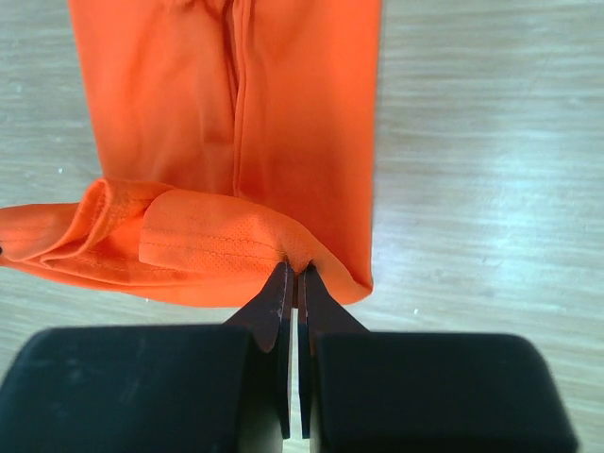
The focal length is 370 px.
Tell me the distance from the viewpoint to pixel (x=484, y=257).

about 24.3 centimetres

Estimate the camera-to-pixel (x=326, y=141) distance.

about 24.3 centimetres

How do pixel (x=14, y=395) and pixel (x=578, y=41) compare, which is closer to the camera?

pixel (x=14, y=395)

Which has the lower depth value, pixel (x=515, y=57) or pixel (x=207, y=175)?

pixel (x=515, y=57)

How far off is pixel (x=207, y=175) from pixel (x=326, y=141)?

about 8.8 centimetres

